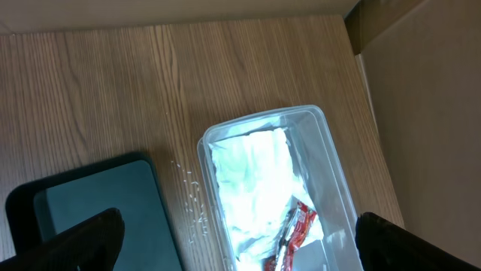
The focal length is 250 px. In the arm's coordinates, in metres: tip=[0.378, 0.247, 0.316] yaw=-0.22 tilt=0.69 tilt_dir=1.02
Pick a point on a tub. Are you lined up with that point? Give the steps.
Tub: pixel (330, 157)
Going straight down, the gripper lands at: (189, 192)
Offset right in the image ≈ 0.198 m
Offset up in the image ≈ 0.055 m
Image right, in the arm's axes = (cos(yaw), sin(yaw)) = (cos(-0.22), sin(-0.22)) = (0.976, -0.218)
Image up, in the arm's axes = (-sin(yaw), cos(yaw)) = (0.218, 0.976)
Move = offset right × image right + offset up × image up = 0.198 × (0.976, -0.218) + 0.055 × (0.218, 0.976) = (0.205, 0.011) m
Goal = tip + move = (0.378, 0.247) + (0.205, 0.011) = (0.583, 0.258) m
Distance to move = √(0.205² + 0.011²) = 0.205 m
Lined up (within 0.02 m)? 0.205 ≥ 0.02, so no
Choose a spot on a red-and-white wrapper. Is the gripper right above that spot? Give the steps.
Red-and-white wrapper: pixel (295, 230)
Going straight down, the gripper lands at: (189, 192)
Offset right in the image ≈ 0.171 m
Offset up in the image ≈ -0.059 m
Image right, in the arm's axes = (cos(yaw), sin(yaw)) = (cos(-0.22), sin(-0.22)) = (0.976, -0.218)
Image up, in the arm's axes = (-sin(yaw), cos(yaw)) = (0.218, 0.976)
Move = offset right × image right + offset up × image up = 0.171 × (0.976, -0.218) + (-0.059) × (0.218, 0.976) = (0.154, -0.095) m
Goal = tip + move = (0.378, 0.247) + (0.154, -0.095) = (0.532, 0.152) m
Distance to move = √(0.154² + (-0.095)²) = 0.181 m
Lined up (within 0.02 m)? 0.181 ≥ 0.02, so no
